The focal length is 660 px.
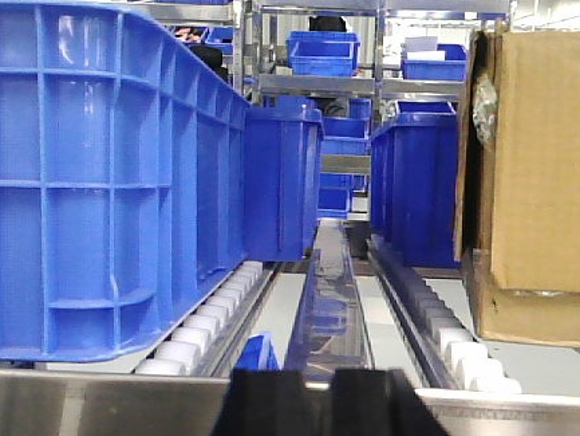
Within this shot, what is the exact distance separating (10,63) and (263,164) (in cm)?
44.3

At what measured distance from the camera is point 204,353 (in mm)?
401

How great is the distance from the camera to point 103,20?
0.300 m

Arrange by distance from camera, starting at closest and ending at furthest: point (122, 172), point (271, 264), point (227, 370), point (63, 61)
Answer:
1. point (63, 61)
2. point (122, 172)
3. point (227, 370)
4. point (271, 264)

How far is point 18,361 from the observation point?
0.313 m

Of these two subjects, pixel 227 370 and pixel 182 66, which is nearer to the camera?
pixel 182 66

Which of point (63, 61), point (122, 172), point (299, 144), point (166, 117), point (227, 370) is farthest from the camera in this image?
point (299, 144)

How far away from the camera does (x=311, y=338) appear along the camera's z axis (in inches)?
13.05

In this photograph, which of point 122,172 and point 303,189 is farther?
point 303,189

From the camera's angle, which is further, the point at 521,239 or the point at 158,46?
the point at 521,239

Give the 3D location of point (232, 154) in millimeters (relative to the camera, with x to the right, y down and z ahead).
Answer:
(-54, -59, 626)

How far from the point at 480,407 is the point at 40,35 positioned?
23.8cm

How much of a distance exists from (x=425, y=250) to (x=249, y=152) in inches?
8.88

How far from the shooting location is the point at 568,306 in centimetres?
40.6

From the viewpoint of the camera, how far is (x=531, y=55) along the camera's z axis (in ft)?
1.308

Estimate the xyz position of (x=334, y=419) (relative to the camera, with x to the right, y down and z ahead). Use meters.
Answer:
(0.006, 0.029, 0.095)

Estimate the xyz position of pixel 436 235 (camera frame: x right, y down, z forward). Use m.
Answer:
(0.164, 0.020, 0.737)

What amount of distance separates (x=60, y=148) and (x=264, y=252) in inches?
17.93

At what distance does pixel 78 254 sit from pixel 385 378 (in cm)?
23.8

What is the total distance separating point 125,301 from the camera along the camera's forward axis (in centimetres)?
32.0

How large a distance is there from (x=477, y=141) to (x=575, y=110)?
6.3 cm

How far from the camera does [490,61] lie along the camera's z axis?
419mm

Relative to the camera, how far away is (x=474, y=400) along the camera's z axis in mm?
242
